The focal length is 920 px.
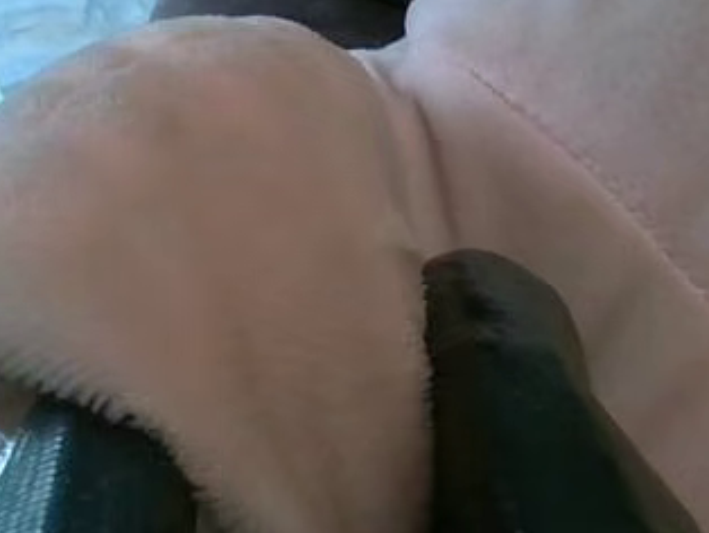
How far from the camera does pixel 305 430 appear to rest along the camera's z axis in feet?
0.221

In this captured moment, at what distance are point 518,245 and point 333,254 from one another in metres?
0.029

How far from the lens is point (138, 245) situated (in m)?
0.067

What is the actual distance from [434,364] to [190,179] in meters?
0.024

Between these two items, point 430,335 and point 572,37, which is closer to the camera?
point 430,335

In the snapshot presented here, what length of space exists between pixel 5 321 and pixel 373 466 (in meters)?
0.029

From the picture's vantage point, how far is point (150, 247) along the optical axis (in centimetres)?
6.7

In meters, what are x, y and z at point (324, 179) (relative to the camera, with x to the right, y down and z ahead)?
(-0.003, -0.008, 0.081)

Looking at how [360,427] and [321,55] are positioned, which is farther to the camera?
[321,55]

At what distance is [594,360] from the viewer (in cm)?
9.5

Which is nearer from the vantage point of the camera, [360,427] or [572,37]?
[360,427]

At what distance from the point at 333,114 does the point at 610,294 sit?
33 mm

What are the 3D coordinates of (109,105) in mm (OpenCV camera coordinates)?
(-20, -13, 73)

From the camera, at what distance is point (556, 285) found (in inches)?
3.80

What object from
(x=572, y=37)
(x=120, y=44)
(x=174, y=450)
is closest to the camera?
(x=174, y=450)

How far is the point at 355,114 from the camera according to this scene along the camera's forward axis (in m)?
0.090

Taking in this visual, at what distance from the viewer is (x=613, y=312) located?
0.094 metres

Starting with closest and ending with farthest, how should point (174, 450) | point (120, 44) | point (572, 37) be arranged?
point (174, 450), point (120, 44), point (572, 37)

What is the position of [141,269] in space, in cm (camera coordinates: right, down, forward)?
(-1.6, 0.0, 6.6)

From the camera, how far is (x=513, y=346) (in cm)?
7.3

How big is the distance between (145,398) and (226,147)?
2.4 cm

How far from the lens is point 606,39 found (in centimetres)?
10.6

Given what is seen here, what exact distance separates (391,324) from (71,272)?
26 millimetres
